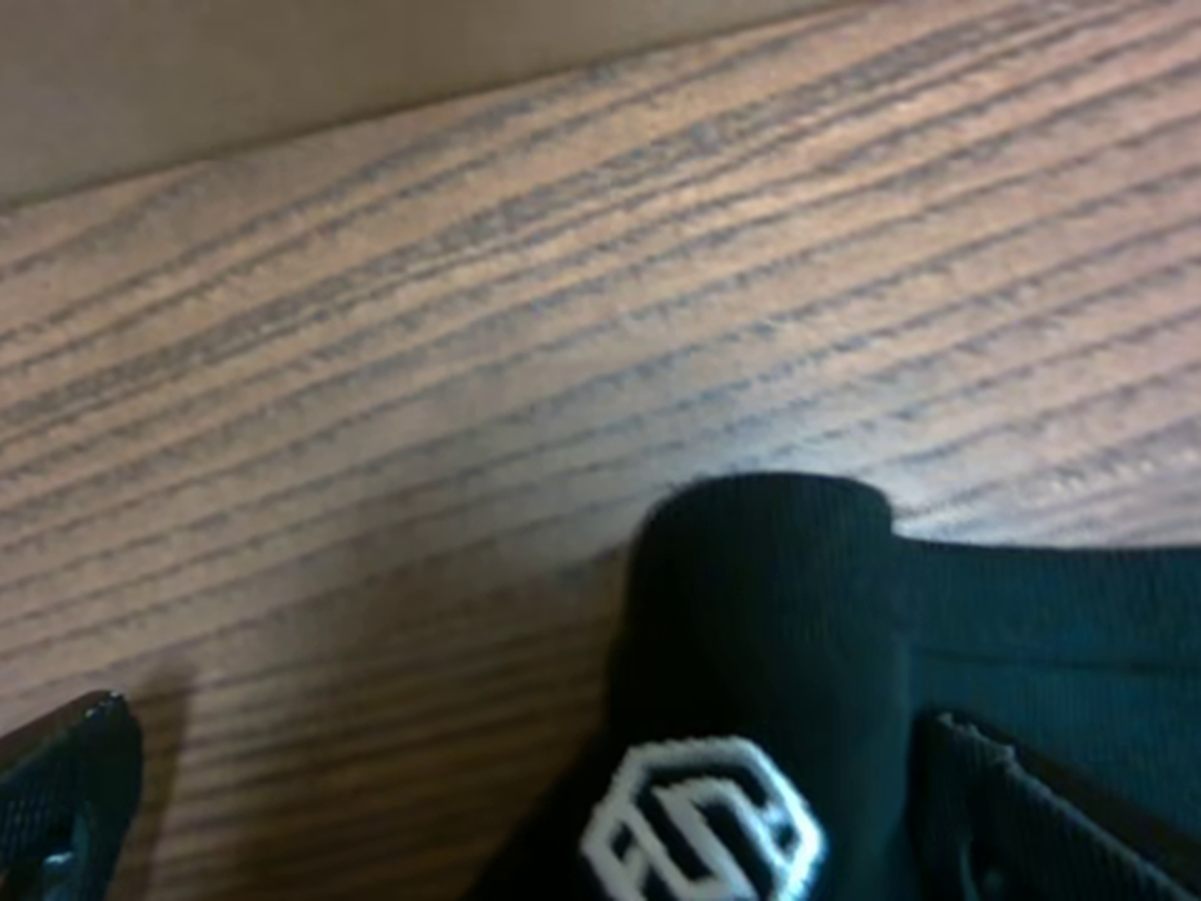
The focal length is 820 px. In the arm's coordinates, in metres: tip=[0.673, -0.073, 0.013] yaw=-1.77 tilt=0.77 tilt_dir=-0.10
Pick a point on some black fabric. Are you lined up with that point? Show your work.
Black fabric: at (816, 626)
Spot straight below the gripper: (532, 737)
Gap right in the image ≈ 0.035 m
Gap up in the image ≈ 0.013 m
Image right, in the arm's axes = (cos(yaw), sin(yaw)) = (cos(-1.77), sin(-1.77)) = (-0.198, -0.980)
Image up, in the arm's axes = (-sin(yaw), cos(yaw)) = (0.980, -0.198)
Move = gap right × image right + gap up × image up = 0.035 × (-0.198, -0.980) + 0.013 × (0.980, -0.198) = (0.006, -0.037) m
Target = tip + move = (0.673, -0.073) + (0.006, -0.037) = (0.679, -0.110) m
Distance to move = √(0.006² + (-0.037)²) = 0.037 m
Lined up (within 0.02 m)? 0.037 ≥ 0.02, so no
